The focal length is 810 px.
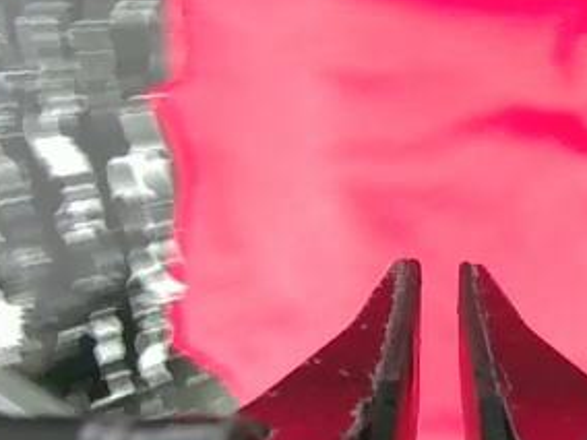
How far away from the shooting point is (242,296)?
32.9 centimetres

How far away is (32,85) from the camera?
40.5 cm

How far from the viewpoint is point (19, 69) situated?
1.328ft

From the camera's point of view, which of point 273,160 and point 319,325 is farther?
point 319,325

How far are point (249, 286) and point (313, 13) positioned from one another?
124 mm

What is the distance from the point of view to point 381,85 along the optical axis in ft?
0.781

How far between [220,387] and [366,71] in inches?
8.92

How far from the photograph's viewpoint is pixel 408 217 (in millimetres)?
257

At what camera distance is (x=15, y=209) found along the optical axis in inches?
18.14

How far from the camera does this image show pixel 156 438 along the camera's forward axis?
3.6cm

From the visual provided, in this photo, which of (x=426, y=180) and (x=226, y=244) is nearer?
(x=426, y=180)

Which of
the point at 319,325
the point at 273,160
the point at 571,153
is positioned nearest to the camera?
the point at 571,153

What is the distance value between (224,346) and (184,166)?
78 mm

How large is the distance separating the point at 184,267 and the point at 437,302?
0.118 meters

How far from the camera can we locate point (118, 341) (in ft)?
1.498

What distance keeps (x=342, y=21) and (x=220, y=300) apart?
14.2 cm

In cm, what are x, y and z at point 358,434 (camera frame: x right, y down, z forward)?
(0.6, 2.0, 7.5)

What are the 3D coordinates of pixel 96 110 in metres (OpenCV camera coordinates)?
(-0.087, -0.050, 0.383)

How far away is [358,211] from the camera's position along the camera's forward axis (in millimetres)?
268

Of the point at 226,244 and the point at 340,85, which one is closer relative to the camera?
the point at 340,85

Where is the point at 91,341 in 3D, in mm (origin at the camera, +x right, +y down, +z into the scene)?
(-107, 66, 473)

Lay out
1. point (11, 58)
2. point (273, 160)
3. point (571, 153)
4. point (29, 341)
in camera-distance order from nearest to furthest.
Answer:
point (571, 153) < point (273, 160) < point (11, 58) < point (29, 341)

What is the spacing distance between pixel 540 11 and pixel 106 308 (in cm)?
31.0
